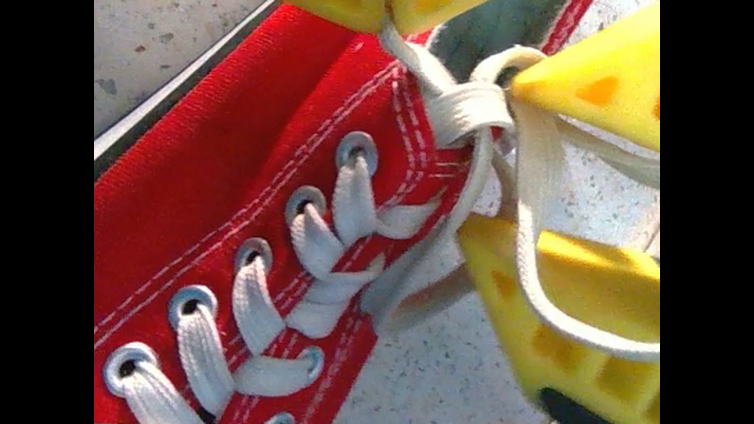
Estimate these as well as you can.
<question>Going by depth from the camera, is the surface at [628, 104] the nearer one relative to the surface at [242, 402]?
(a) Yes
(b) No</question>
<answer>a</answer>
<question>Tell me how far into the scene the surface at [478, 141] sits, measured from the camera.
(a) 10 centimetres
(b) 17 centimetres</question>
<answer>a</answer>
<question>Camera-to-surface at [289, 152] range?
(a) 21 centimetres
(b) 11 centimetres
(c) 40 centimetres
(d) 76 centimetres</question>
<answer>b</answer>
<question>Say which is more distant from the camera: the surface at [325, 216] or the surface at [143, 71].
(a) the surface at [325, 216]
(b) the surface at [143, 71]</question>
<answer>b</answer>
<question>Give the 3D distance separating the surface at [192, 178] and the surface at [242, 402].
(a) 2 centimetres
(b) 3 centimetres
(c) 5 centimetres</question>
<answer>c</answer>
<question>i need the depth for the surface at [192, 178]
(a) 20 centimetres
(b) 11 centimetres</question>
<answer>b</answer>
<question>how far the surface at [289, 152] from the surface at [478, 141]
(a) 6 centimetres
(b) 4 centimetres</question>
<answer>b</answer>
